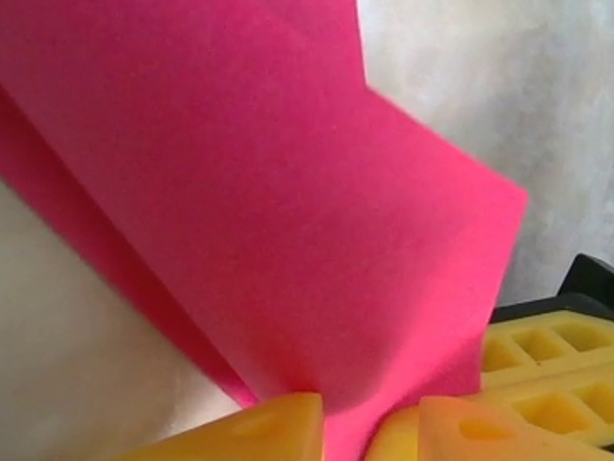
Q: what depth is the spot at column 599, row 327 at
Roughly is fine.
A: Depth: 5 inches.
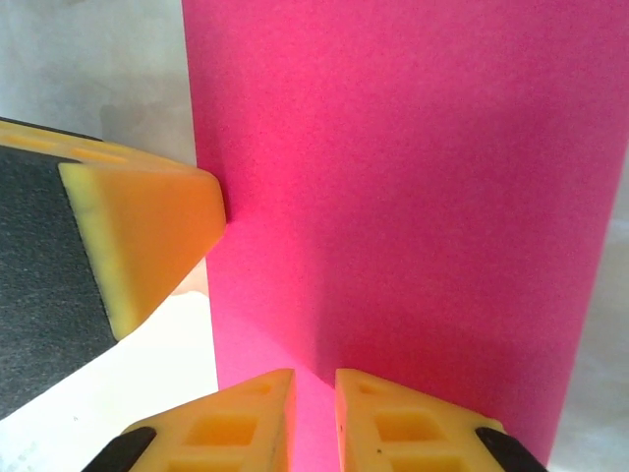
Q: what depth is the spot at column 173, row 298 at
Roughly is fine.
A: Depth: 5 inches.
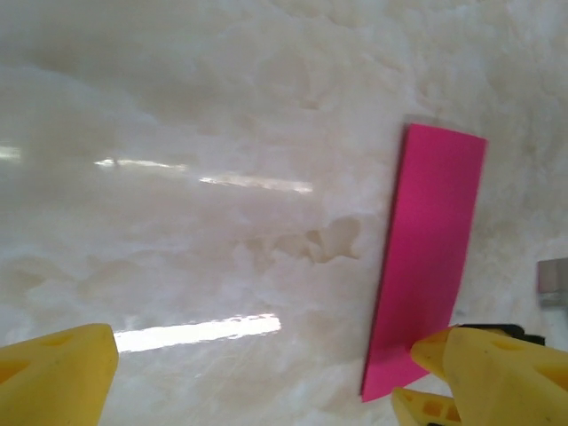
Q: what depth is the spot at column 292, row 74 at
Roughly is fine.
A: Depth: 7 inches.
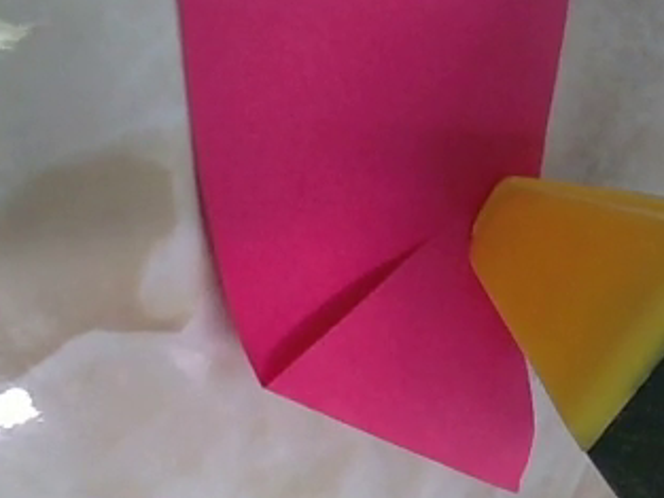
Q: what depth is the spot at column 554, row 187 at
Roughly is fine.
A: Depth: 6 inches.
